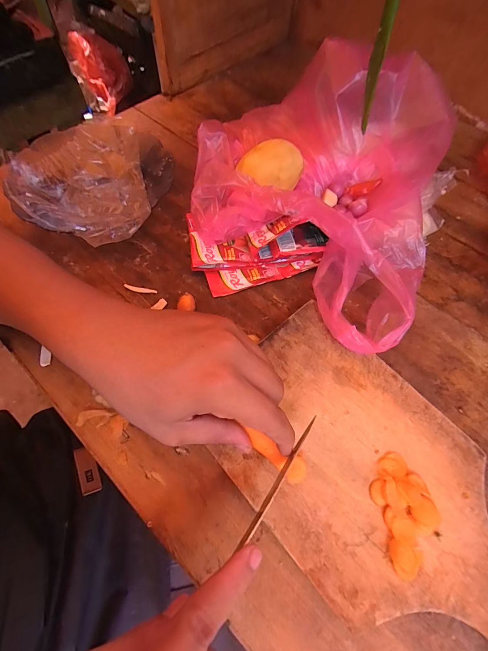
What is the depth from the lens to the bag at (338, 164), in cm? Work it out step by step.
Edges: (347, 40), (347, 348)
Physical span across the line of sight ≈ 32.7 cm
Apparent span = 348 - 40 = 308 px
Focal length ≈ 310 px
Distance = focal length * physical span / apparent span = 310 * 32.7 / 308 = 32.9 cm
